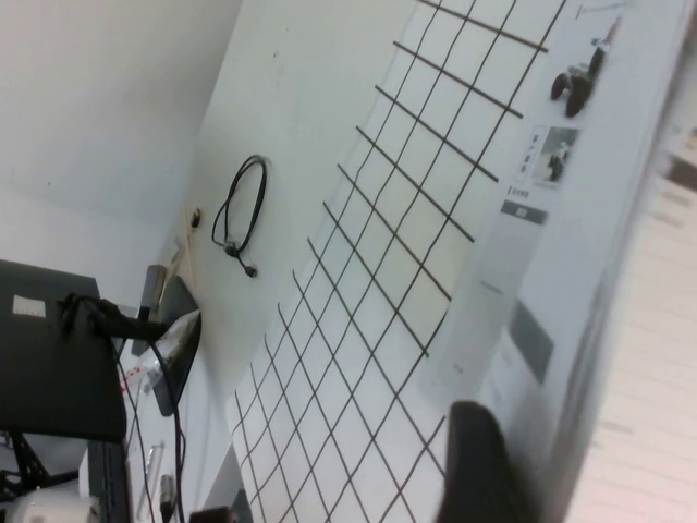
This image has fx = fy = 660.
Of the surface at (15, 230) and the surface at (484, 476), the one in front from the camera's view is the surface at (484, 476).
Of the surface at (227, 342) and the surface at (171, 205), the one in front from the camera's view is the surface at (227, 342).
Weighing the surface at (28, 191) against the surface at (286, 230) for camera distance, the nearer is the surface at (286, 230).
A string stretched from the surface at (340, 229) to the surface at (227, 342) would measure 270mm.
